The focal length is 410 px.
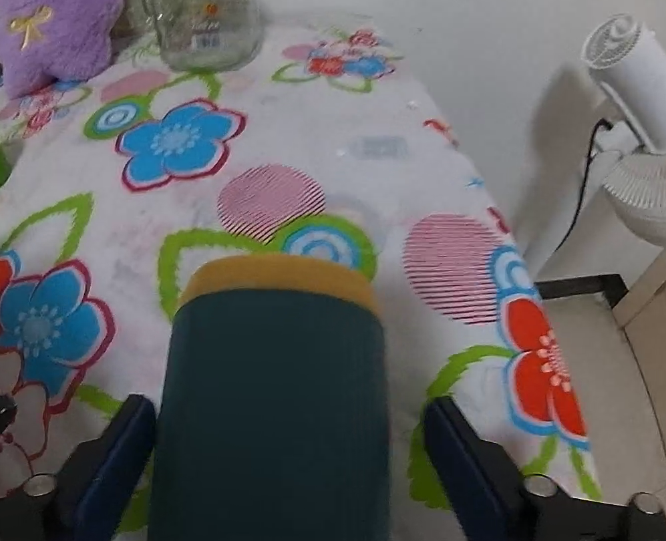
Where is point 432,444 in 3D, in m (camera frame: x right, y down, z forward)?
(0.029, 0.049, 0.107)

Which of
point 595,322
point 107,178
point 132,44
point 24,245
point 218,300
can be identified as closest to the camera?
point 218,300

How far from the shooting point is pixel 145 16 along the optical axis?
0.343m

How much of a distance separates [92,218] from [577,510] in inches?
9.31

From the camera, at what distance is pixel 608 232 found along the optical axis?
869 mm

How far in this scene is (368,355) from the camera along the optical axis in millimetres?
108

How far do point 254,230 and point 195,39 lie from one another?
18.6cm

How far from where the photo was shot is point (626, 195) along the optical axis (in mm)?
411

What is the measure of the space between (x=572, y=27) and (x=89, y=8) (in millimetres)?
578

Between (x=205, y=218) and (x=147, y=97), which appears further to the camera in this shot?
(x=147, y=97)

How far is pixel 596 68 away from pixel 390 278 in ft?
1.277

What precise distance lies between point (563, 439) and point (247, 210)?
0.179m

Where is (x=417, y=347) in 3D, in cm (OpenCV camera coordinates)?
(3.5, 3.1, 16.2)

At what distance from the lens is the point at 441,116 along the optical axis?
0.878 feet

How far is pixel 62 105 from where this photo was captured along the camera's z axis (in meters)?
0.270

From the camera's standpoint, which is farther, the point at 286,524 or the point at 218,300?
the point at 218,300

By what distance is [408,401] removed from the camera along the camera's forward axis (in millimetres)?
148

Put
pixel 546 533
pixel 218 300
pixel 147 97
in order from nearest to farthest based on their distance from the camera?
pixel 546 533 < pixel 218 300 < pixel 147 97

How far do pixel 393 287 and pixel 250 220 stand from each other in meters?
0.075

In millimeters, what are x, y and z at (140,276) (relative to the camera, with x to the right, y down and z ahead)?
(-87, 2, 173)

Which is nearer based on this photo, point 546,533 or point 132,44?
point 546,533

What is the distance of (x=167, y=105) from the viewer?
26.2 centimetres

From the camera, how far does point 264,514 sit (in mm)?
74
